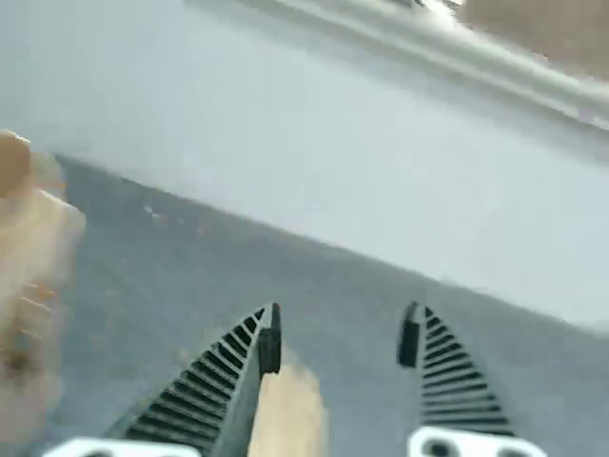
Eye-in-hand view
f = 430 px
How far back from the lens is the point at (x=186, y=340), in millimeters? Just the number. 348
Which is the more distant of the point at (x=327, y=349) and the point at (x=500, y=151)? point at (x=500, y=151)
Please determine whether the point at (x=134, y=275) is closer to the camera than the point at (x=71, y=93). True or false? true
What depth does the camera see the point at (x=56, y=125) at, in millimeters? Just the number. 468
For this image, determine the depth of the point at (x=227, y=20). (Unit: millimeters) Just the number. 403
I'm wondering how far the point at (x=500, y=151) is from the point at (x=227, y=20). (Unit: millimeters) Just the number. 302
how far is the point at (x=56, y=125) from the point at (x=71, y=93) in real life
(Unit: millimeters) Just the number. 44
